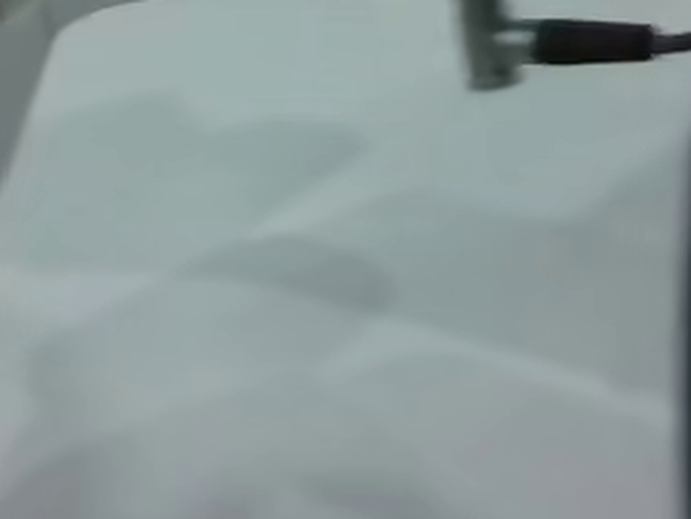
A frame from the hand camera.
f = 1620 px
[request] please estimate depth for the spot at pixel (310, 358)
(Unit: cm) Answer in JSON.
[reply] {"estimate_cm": 43.8}
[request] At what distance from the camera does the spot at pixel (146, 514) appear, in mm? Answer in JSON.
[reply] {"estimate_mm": 389}
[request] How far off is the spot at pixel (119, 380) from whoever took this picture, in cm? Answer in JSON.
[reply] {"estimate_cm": 44.0}
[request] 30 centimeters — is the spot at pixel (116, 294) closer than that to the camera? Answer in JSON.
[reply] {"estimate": false}
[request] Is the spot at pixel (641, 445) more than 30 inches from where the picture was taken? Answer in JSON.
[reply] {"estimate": false}
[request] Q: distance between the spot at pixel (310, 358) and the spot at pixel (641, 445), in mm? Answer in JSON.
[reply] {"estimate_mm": 94}
